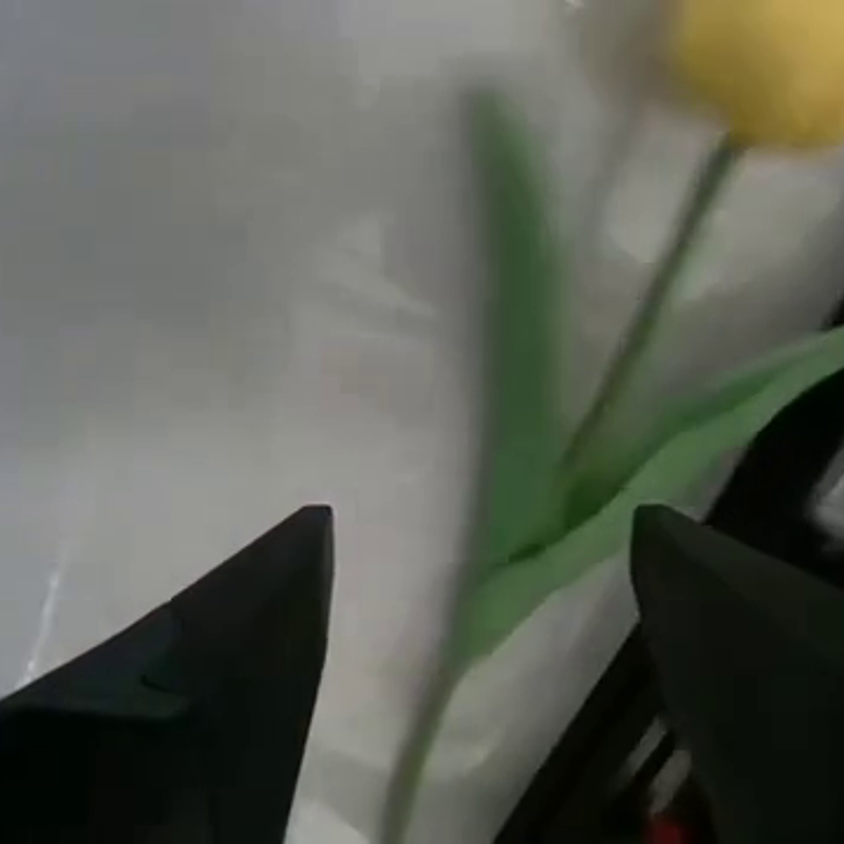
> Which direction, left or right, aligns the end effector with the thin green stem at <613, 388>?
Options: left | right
right
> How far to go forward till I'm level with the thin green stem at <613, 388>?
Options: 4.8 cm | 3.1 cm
4.8 cm
